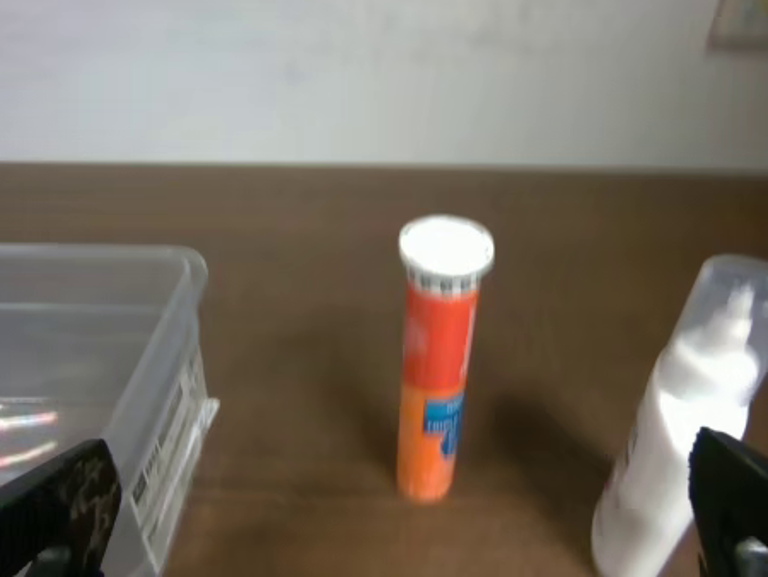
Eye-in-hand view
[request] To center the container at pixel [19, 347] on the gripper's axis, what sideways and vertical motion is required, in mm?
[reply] It's 192 mm left and 88 mm down.
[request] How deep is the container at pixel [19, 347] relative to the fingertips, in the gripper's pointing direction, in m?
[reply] Around 0.173 m to go.
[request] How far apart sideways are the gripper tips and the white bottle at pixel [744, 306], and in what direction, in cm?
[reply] Something like 11.6 cm right.
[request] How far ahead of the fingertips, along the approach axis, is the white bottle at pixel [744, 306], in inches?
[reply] 3.3 in forward.
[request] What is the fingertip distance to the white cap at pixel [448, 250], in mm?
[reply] I estimate 110 mm.
